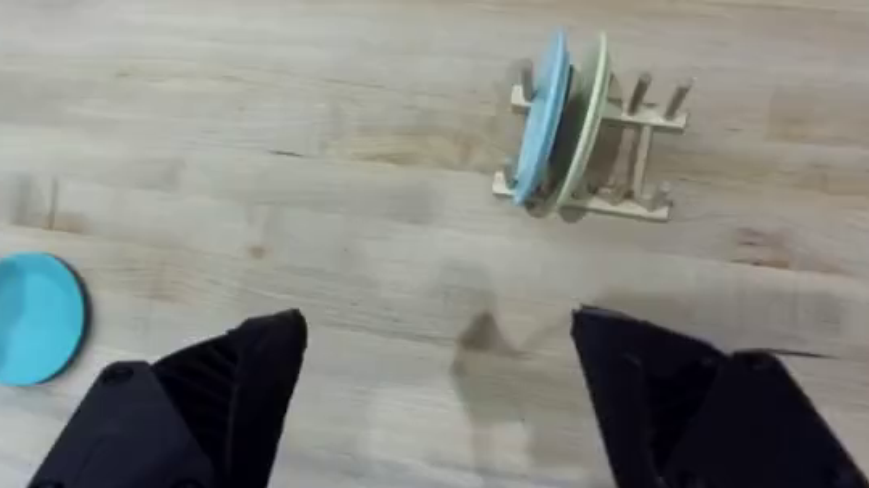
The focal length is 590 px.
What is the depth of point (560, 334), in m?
0.437
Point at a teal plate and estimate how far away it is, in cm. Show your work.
Pixel: (24, 316)
Edge pixels: (28, 253), (28, 385)
Apparent size = 385 - 253 = 132 px
Real size: about 11.6 cm
Distance = focal length * real size / apparent size = 590 * 11.6 / 132 = 51.8 cm
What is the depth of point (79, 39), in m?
0.535
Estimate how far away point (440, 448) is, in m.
0.446
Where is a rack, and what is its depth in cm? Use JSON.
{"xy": [605, 153], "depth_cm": 44.1}
